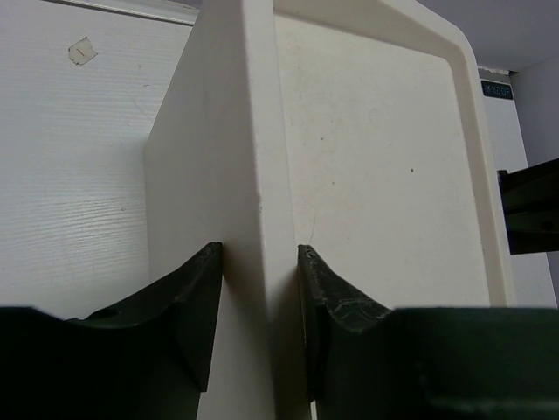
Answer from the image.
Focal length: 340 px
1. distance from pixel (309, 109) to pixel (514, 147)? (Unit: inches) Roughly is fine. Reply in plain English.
About 29 in apart.
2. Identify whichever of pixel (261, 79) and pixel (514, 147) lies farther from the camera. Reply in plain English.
I think pixel (514, 147).
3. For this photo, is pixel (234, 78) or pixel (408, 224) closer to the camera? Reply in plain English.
Pixel (234, 78) is closest.
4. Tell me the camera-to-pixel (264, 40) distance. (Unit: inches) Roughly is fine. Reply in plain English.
It's roughly 5 in from the lens.
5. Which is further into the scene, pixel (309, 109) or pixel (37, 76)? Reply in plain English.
Pixel (37, 76) lies farther out.
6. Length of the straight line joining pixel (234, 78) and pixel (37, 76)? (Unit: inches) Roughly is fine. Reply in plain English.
Estimated: 12 in.
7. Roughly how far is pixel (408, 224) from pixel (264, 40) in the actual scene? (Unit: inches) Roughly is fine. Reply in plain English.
Close to 5 in.
